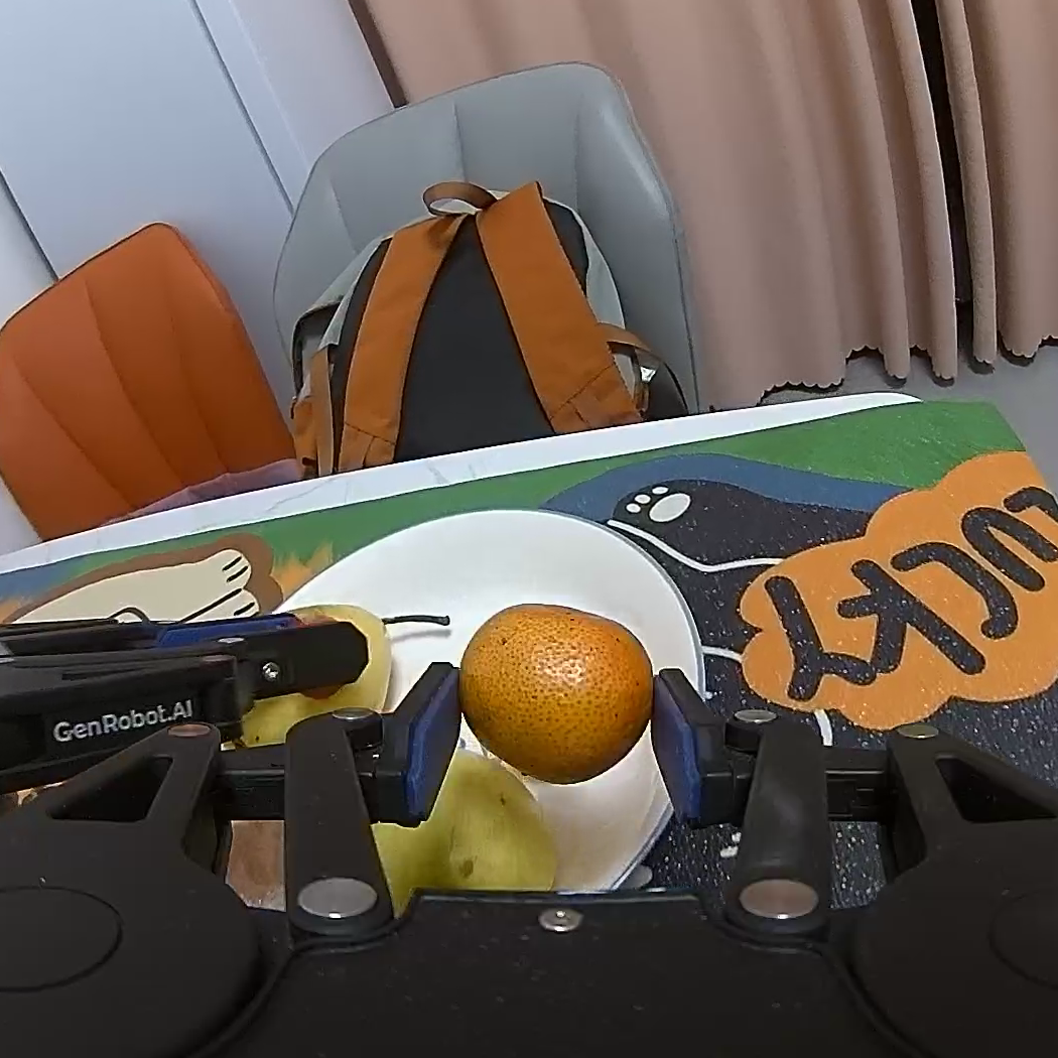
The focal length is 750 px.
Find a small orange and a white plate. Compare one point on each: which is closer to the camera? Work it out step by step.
Small orange: pixel (551, 679), depth ~ 13.1 cm
White plate: pixel (474, 565), depth ~ 32.3 cm
Compare the depths: 13.1 < 32.3
Closer: small orange
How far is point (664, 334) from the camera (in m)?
0.66
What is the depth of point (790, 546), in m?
0.31
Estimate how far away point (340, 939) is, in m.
0.05
